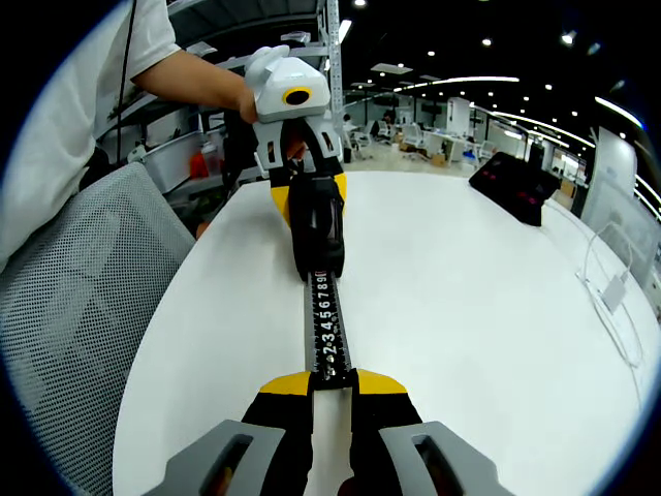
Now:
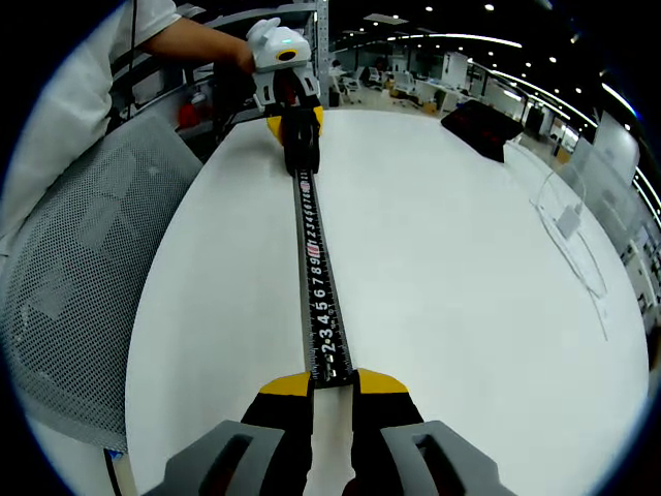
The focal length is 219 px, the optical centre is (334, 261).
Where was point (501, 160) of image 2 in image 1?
[538, 224]
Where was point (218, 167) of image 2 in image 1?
[213, 247]
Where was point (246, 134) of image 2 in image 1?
[251, 202]
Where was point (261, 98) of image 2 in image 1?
[264, 159]
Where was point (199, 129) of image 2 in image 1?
[209, 183]
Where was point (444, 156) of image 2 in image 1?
[488, 232]
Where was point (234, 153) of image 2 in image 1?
[235, 227]
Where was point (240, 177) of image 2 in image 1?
[236, 269]
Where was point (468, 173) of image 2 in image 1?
[517, 253]
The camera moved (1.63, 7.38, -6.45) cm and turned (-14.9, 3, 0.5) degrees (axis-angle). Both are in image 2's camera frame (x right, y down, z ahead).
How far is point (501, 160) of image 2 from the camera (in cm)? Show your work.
Match in image 1: (538, 224)
Lens distortion: too large to triangulate
Depth by eye ≈ 35.4 cm
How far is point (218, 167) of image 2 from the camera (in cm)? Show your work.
Match in image 1: (213, 247)
Lens distortion: too large to triangulate
Depth by eye ≈ 30.7 cm
